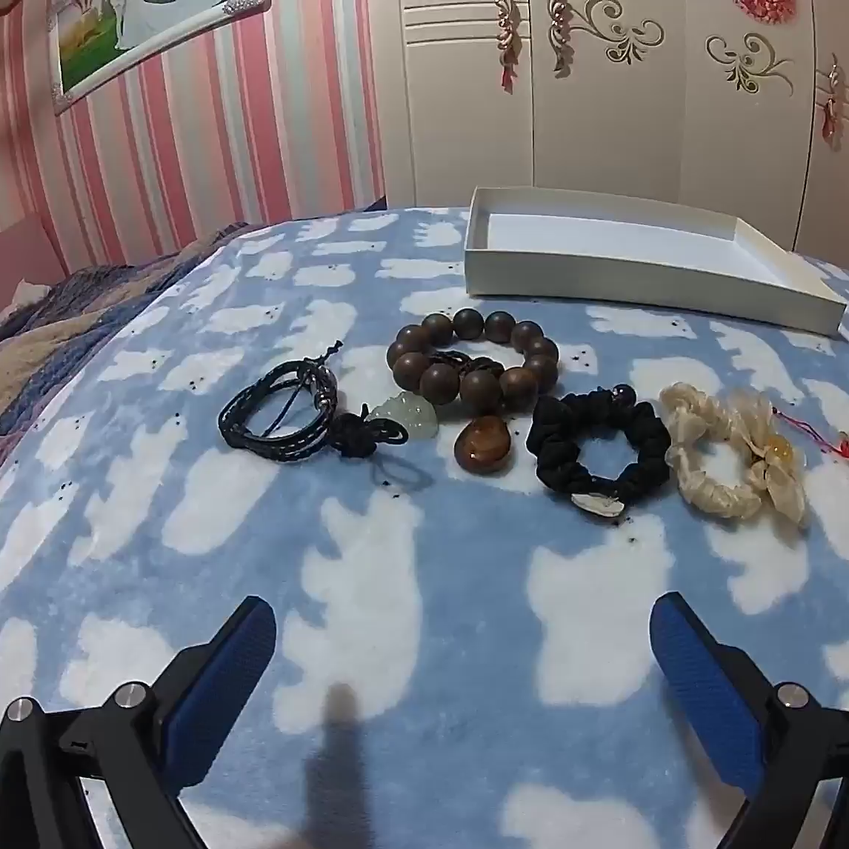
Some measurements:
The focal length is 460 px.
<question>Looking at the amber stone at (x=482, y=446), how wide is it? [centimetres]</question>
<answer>2.8</answer>
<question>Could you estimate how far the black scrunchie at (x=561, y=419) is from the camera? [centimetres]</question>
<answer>19.2</answer>
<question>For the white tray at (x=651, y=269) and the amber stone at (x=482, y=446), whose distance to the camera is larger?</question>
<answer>white tray</answer>
